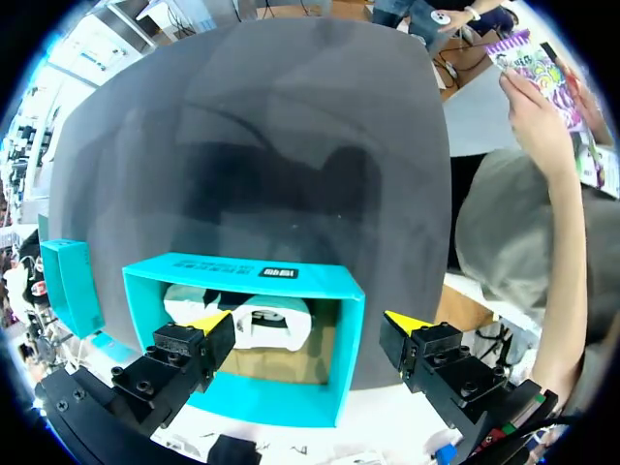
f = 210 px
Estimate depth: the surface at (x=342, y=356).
29.1 centimetres
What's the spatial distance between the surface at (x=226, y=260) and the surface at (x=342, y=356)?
26.4 centimetres
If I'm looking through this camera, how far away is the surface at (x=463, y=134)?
73.5 centimetres
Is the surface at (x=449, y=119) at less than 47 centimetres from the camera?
No
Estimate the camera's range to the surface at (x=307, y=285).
25.4 centimetres
